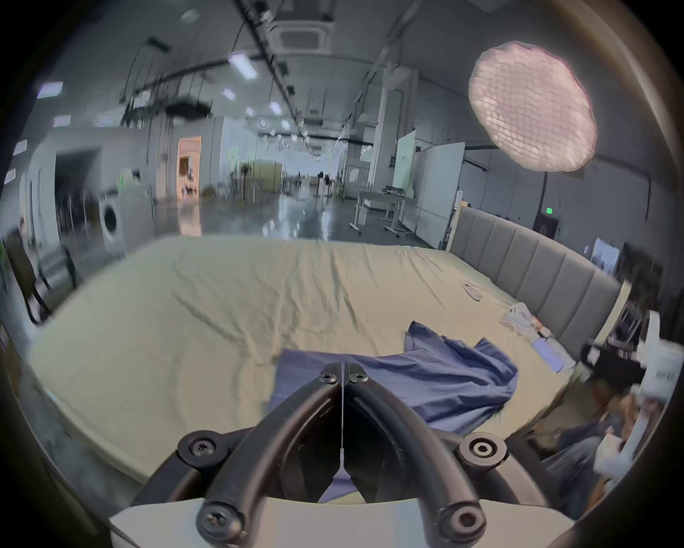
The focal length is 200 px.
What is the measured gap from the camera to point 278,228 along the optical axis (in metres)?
3.228

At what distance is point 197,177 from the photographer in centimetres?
524.1

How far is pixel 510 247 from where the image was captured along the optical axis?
0.821 m

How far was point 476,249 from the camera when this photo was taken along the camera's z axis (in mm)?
1069

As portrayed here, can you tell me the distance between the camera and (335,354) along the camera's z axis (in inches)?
16.70

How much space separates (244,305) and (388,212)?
195.34 inches

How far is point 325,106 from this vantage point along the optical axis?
19.647 feet

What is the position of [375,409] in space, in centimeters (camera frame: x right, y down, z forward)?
(1.3, 5.4, 6.9)

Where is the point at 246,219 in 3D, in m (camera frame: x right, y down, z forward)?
(-1.865, -1.074, 3.573)

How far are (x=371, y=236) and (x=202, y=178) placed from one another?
614.1 centimetres

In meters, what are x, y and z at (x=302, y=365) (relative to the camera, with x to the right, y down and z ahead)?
(-0.080, 0.183, 0.381)

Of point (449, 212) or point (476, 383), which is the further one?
point (449, 212)

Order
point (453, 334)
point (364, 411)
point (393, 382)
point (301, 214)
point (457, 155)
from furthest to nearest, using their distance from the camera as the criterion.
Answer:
point (301, 214), point (457, 155), point (453, 334), point (393, 382), point (364, 411)

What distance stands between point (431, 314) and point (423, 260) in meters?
0.541

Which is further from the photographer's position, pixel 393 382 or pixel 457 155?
pixel 457 155

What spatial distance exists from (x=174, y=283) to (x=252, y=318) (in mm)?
367

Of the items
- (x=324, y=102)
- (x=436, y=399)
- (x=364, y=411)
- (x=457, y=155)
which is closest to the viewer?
(x=364, y=411)

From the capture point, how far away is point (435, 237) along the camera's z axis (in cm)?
305.1

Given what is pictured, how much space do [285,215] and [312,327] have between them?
4.089 metres

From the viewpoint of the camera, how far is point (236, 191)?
5481mm

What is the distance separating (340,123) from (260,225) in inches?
234.42

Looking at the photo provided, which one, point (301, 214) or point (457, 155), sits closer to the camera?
point (457, 155)

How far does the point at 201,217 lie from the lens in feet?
11.430
